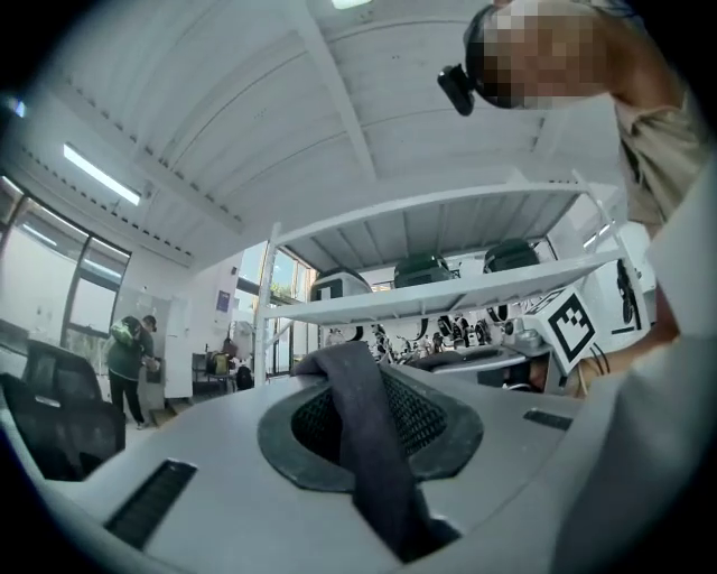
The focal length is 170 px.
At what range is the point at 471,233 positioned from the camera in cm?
100.7

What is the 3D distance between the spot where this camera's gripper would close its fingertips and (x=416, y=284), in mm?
823

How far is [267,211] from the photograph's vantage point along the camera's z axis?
6.662 feet

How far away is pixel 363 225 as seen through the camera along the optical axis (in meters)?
0.910

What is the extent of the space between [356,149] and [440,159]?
3.016ft

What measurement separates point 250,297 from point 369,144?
4896 millimetres

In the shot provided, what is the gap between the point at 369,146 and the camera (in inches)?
53.20

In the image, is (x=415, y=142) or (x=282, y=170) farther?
(x=282, y=170)

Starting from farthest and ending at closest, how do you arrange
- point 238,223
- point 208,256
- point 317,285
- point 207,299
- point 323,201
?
point 207,299
point 208,256
point 238,223
point 323,201
point 317,285

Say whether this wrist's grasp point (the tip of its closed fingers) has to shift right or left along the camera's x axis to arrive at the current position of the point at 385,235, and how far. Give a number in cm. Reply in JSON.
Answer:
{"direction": "right", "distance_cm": 14.0}

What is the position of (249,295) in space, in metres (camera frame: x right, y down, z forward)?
(-3.305, 0.306, 4.436)

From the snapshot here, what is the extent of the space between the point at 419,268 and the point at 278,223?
3.036 feet

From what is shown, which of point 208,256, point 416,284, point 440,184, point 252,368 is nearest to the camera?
point 416,284

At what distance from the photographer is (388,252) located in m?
1.214

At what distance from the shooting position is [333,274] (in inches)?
38.51

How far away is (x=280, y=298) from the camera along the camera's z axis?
5753 mm

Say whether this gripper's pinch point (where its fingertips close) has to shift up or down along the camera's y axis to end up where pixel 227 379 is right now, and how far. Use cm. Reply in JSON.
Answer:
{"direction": "down", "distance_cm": 200.6}

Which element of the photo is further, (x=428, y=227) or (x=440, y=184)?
(x=440, y=184)

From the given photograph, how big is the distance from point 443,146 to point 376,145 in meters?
0.667

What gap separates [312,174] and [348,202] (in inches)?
20.09

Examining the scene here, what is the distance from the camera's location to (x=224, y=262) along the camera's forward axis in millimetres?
3617

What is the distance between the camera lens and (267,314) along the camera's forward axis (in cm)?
79.5

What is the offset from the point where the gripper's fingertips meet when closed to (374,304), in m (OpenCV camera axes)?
(0.040, 0.020, 0.528)

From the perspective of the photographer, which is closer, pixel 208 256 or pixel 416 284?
pixel 416 284

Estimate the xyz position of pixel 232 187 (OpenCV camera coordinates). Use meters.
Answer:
(-1.551, -1.167, 1.573)

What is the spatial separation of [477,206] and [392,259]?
70.9 cm

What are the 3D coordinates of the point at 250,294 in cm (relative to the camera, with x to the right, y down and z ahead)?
(-331.4, 27.6, 450.3)
